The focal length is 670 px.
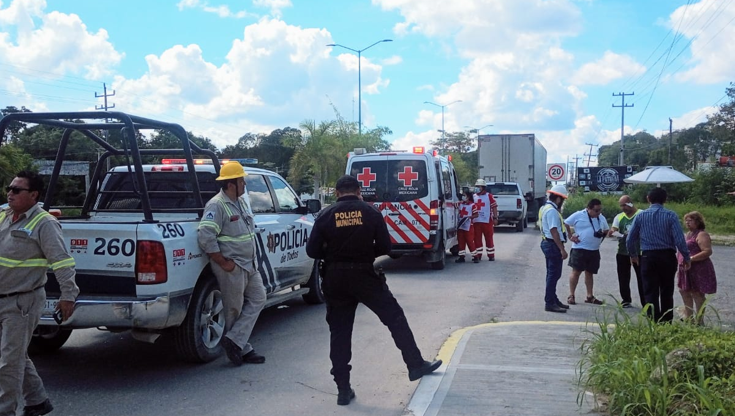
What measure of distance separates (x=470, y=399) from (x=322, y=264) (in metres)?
1.53

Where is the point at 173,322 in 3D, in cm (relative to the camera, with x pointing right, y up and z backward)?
(-159, -94, -548)

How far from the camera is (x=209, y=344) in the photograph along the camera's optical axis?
6.14 metres

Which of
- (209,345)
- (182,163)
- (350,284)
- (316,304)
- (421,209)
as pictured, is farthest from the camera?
(421,209)

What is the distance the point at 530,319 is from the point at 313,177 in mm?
32623

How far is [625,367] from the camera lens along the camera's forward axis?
4.50 metres

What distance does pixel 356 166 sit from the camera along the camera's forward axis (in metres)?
12.7

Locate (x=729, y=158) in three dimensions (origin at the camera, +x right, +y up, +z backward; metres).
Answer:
(17.34, 2.36, -31.94)

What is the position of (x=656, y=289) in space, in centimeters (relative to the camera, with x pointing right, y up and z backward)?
(304, -86, -703)

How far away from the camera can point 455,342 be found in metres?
6.66

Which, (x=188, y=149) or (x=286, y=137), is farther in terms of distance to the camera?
(x=286, y=137)

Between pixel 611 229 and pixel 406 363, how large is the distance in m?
5.15

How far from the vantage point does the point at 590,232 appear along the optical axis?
9156mm

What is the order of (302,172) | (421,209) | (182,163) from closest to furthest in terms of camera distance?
(182,163)
(421,209)
(302,172)

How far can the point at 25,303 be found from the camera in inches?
166

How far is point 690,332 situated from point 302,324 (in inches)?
167

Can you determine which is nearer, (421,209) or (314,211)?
(314,211)

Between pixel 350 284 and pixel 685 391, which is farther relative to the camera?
pixel 350 284

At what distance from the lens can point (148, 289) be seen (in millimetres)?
5297

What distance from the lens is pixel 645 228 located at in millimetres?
7090

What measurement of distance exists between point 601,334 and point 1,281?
4.47 m

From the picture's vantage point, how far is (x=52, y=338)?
21.0 feet

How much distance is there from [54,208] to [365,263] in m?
3.92
